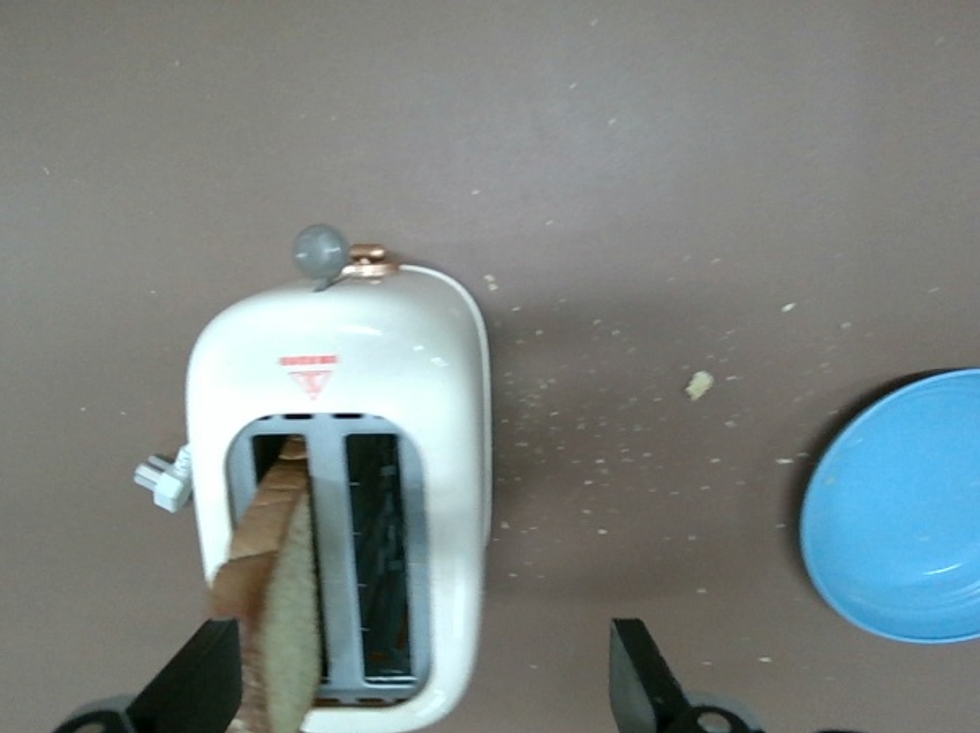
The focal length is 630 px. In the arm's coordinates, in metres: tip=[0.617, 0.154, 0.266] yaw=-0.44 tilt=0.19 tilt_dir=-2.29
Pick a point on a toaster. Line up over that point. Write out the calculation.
Toaster: pixel (355, 360)
Where the gripper would land: (457, 467)
Gap right in the image: about -0.041 m
Gap up in the image: about 0.049 m
Image right, in the arm's axes = (cos(yaw), sin(yaw)) = (cos(-0.44), sin(-0.44)) = (0.905, -0.426)
Image up, in the arm's axes = (-sin(yaw), cos(yaw)) = (0.426, 0.905)
Move = gap right * image right + gap up * image up = -0.041 * (0.905, -0.426) + 0.049 * (0.426, 0.905) = (-0.016, 0.062) m
Target = tip + move = (0.617, 0.154) + (-0.016, 0.062) = (0.601, 0.216) m
Distance to move = sqrt((-0.016)^2 + 0.062^2) = 0.064 m
Lined up before the move (within 0.02 m)? 0.064 >= 0.02, so no
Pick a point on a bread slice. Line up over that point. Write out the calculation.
Bread slice: pixel (264, 586)
Where the gripper would land: (457, 467)
Gap right in the image: about -0.068 m
Gap up in the image: about -0.023 m
Image right, in the arm's axes = (cos(yaw), sin(yaw)) = (cos(-0.44), sin(-0.44)) = (0.905, -0.426)
Image up, in the arm's axes = (-sin(yaw), cos(yaw)) = (0.426, 0.905)
Move = gap right * image right + gap up * image up = -0.068 * (0.905, -0.426) + (-0.023) * (0.426, 0.905) = (-0.071, 0.008) m
Target = tip + move = (0.617, 0.154) + (-0.071, 0.008) = (0.546, 0.162) m
Distance to move = sqrt((-0.071)^2 + 0.008^2) = 0.071 m
Lined up before the move (within 0.02 m)? 0.071 >= 0.02, so no
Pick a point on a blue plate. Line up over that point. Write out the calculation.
Blue plate: pixel (891, 502)
Where the gripper would land: (457, 467)
Gap right in the image: about 0.289 m
Gap up in the image: about -0.090 m
Image right, in the arm's axes = (cos(yaw), sin(yaw)) = (cos(-0.44), sin(-0.44)) = (0.905, -0.426)
Image up, in the arm's axes = (-sin(yaw), cos(yaw)) = (0.426, 0.905)
Move = gap right * image right + gap up * image up = 0.289 * (0.905, -0.426) + (-0.090) * (0.426, 0.905) = (0.223, -0.205) m
Target = tip + move = (0.617, 0.154) + (0.223, -0.205) = (0.840, -0.051) m
Distance to move = sqrt(0.223^2 + (-0.205)^2) = 0.303 m
Lined up before the move (within 0.02 m)? 0.303 >= 0.02, so no
